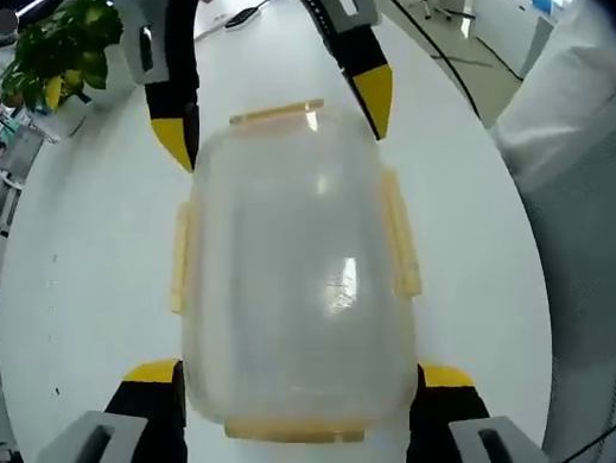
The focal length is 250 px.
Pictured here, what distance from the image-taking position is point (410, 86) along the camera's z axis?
0.236 m

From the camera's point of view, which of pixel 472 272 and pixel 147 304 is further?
pixel 147 304

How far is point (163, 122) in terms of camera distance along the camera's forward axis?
0.115m

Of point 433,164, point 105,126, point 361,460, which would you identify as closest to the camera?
point 361,460

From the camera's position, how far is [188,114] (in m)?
0.116

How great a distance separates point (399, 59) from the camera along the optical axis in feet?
0.850

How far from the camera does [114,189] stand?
25.9 centimetres

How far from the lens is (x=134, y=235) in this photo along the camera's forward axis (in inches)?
8.69

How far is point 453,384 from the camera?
0.072m

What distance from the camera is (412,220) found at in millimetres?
179

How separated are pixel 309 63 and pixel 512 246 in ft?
1.011

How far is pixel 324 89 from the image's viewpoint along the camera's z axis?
0.249 meters

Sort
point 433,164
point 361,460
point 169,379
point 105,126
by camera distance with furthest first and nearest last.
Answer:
1. point 105,126
2. point 433,164
3. point 361,460
4. point 169,379

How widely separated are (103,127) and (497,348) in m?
0.664

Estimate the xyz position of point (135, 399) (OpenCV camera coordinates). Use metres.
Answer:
(-0.060, 0.058, 0.057)

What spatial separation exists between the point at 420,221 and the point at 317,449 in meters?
0.186

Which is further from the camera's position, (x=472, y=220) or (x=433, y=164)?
(x=433, y=164)

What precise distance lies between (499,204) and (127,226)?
37.2 centimetres

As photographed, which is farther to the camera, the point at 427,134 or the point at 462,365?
the point at 427,134

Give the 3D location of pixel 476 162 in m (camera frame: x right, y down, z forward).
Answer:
(0.156, -0.067, 0.189)

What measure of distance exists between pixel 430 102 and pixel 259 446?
1.163ft

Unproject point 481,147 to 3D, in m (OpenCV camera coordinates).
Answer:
(0.170, -0.085, 0.194)

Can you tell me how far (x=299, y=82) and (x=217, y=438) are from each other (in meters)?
0.367
